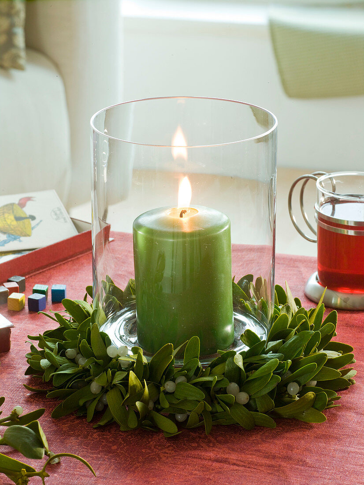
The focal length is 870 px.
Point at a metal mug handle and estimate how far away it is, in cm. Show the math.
Location: (301, 203)
Endpoints: (302, 236), (306, 173)
Apparent size = sqrt((306 - 302)^2 + (236 - 173)^2) = 63 px
Real size: about 6.8 cm
Distance = focal length * real size / apparent size = 870 * 6.8 / 63 = 93.9 cm
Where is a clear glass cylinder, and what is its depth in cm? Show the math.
Location: (178, 229)
Endpoints: (178, 345), (184, 98)
Apparent size = sqrt((184 - 178)^2 + (345 - 98)^2) = 247 px
Real size: about 18.8 cm
Distance = focal length * real size / apparent size = 870 * 18.8 / 247 = 66.2 cm
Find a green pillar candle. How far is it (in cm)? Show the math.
Location: (183, 278)
Endpoints: (179, 208), (201, 354)
Apparent size = sqrt((201 - 179)^2 + (354 - 208)^2) = 148 px
Real size: about 10.9 cm
Distance = focal length * real size / apparent size = 870 * 10.9 / 148 = 64.1 cm
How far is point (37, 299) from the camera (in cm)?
78.9
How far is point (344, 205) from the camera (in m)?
0.862
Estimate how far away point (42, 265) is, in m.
0.890
